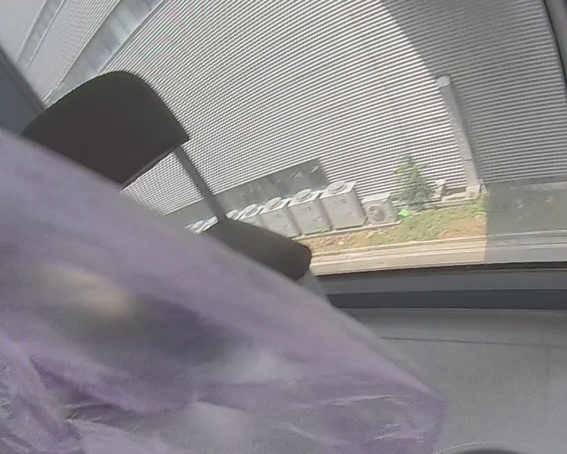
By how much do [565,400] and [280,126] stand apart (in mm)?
809

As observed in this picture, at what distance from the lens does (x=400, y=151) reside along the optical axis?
0.79 metres

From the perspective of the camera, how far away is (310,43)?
2.448 feet

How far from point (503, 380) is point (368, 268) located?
1.547 feet

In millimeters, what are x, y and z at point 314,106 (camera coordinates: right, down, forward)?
(69, -265, 824)

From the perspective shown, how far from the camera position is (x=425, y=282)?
86.4 centimetres

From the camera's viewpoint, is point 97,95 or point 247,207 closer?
point 97,95

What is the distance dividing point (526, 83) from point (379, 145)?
315 millimetres

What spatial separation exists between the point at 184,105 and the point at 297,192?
377mm

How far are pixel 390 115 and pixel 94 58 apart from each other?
2.731 feet

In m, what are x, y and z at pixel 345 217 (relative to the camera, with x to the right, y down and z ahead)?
(0.156, -0.027, 0.948)

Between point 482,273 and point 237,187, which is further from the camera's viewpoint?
point 237,187

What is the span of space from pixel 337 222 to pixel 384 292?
0.22 m

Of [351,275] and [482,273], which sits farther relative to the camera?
[351,275]

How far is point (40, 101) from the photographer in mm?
1190

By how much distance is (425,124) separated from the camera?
28.94 inches

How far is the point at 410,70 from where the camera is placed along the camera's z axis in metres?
0.69

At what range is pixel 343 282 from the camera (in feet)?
3.34

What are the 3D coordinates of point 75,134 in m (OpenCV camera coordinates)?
(-0.368, -0.189, 0.619)

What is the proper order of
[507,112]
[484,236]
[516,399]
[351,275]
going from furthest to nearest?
1. [351,275]
2. [484,236]
3. [507,112]
4. [516,399]

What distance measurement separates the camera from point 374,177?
2.798ft

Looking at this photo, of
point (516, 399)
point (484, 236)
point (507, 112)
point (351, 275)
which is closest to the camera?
point (516, 399)

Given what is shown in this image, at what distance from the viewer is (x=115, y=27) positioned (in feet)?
2.96
